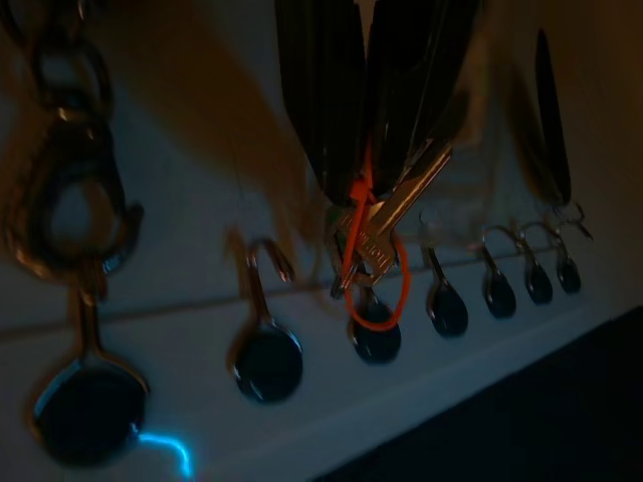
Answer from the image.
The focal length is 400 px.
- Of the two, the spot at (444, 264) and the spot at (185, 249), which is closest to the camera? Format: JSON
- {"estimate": "spot at (185, 249)"}
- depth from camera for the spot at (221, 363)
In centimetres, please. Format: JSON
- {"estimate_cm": 9.9}
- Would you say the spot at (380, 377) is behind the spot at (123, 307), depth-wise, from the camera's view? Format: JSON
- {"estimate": true}
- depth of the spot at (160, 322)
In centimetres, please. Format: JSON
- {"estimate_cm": 9.3}
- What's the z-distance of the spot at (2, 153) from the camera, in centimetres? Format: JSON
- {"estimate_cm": 7.5}
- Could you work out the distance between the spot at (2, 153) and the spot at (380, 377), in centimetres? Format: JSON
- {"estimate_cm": 11.2}
